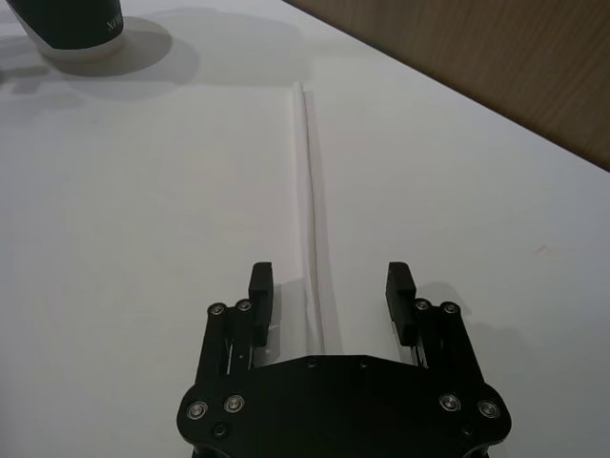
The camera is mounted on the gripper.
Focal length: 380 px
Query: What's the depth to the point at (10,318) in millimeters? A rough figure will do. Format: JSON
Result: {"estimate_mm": 167}
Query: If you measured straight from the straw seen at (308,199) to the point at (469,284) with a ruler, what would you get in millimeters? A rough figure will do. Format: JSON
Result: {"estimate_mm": 98}
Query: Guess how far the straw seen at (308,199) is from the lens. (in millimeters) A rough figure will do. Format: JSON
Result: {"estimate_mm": 216}
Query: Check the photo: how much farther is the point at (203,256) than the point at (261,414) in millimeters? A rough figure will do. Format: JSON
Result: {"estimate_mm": 95}
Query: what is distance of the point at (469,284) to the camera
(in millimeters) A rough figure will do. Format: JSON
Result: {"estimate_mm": 194}
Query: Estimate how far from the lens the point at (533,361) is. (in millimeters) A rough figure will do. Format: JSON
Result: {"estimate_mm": 178}
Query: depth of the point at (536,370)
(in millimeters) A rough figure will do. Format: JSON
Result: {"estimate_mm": 175}
